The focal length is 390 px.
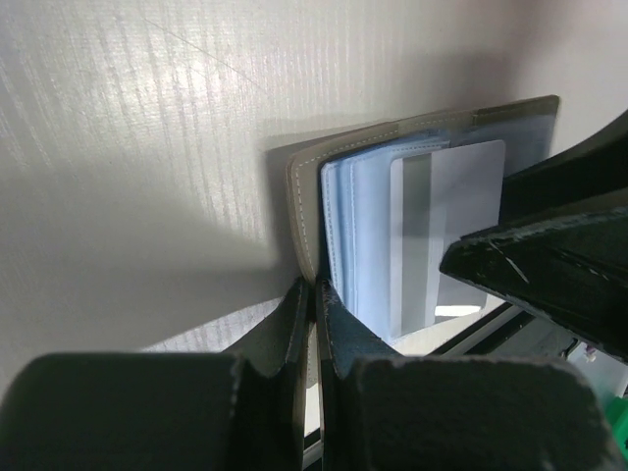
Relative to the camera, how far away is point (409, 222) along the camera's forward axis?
15.4 cm

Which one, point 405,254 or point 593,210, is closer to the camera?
point 593,210

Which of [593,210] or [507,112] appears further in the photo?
[507,112]

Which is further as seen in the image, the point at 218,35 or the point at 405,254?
the point at 405,254

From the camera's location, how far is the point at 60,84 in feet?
0.28

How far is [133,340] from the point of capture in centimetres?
11.5

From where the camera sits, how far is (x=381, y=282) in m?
0.16

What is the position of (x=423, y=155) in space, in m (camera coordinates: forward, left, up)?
(0.145, -0.040, 0.032)

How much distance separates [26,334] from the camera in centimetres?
9.7

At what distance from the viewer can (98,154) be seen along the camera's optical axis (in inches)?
3.67

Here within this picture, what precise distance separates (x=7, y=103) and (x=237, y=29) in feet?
0.19

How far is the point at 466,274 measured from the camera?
0.458ft

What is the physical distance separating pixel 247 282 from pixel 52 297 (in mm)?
57

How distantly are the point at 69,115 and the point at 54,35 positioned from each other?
16 mm

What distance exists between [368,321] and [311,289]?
0.113 feet

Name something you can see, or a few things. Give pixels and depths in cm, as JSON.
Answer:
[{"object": "card holder", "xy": [302, 187], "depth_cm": 12.7}]

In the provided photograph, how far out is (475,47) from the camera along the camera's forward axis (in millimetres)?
163

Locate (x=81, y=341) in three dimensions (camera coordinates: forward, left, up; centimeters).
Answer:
(10.6, 6.5, -2.8)
